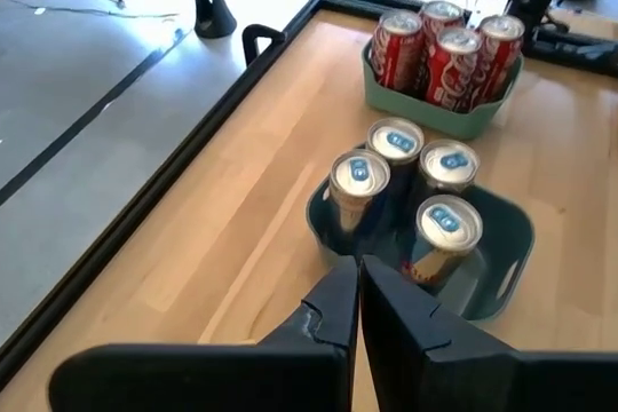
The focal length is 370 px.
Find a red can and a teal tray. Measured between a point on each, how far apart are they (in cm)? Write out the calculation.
Red can: pixel (397, 39), depth ≈ 47.4 cm
Teal tray: pixel (461, 125), depth ≈ 50.8 cm
Gap in the image plane ≈ 14.0 cm
Depth gap = 50.8 - 47.4 = 3.4 cm
Distance = √(gap in the image plane² + depth gap²) = √(14.0² + 3.4²) = 14.4 cm
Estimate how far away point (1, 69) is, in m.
2.060
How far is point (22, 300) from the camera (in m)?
1.297
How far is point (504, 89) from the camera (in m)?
0.515
